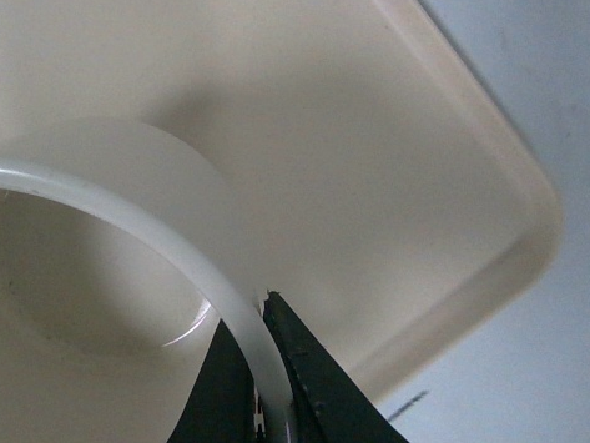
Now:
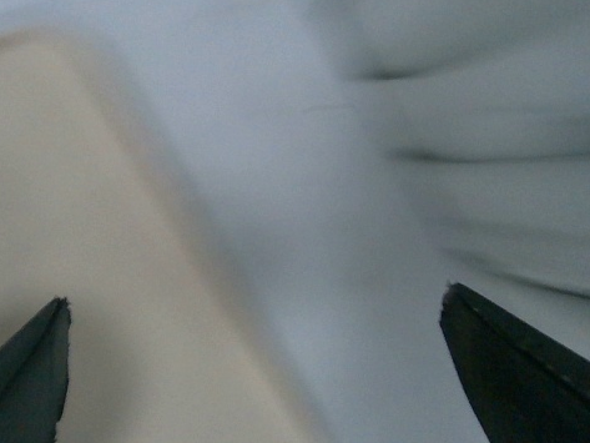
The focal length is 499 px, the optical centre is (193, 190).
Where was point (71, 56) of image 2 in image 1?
out of view
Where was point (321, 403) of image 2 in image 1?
out of view
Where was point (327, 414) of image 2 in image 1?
out of view
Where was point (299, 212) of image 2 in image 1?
out of view
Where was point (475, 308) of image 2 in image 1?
on the gripper
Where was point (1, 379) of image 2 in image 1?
on the gripper
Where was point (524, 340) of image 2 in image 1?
on the gripper
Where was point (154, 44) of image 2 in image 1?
out of view
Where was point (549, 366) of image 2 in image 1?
on the gripper
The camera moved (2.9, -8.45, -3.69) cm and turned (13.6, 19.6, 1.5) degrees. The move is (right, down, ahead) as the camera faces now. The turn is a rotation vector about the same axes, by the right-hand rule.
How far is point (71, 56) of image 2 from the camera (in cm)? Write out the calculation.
Match in image 1: out of view, so can't triangulate
Depth by eye: about 26.9 cm
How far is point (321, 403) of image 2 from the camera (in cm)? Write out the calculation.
Match in image 1: out of view, so can't triangulate
Depth by eye: about 28.6 cm
